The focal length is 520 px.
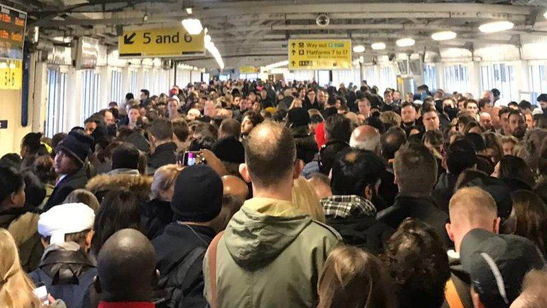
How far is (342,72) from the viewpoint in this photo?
30.0 metres

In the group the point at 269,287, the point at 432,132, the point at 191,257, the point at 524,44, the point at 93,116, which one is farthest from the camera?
the point at 524,44

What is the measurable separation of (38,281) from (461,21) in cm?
1375

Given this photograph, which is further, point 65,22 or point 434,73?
point 434,73

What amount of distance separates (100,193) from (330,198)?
202 cm

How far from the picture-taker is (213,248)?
88.9 inches

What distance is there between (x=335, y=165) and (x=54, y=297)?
1.78 metres

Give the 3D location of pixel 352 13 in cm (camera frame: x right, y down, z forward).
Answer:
(170, -303, 1125)

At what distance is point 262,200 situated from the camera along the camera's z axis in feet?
6.85

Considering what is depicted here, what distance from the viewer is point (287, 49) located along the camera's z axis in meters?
21.7

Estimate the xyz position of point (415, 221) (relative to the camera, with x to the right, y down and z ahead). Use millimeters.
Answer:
(579, 275, 2139)

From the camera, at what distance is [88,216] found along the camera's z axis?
292 centimetres

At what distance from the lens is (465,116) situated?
729 centimetres

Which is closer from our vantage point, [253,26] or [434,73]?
[253,26]

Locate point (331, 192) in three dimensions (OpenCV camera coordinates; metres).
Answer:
(0.38, 0.25, 3.42)

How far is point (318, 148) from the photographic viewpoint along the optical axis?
18.5 ft

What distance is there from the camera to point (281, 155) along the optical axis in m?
2.15

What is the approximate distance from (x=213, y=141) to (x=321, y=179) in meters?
2.69

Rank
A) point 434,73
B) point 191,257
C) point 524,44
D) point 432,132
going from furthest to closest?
point 434,73
point 524,44
point 432,132
point 191,257

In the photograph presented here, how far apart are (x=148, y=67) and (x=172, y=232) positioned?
19.3 m

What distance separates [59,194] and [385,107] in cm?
719

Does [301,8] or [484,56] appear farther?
[484,56]

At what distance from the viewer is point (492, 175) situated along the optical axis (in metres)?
4.51
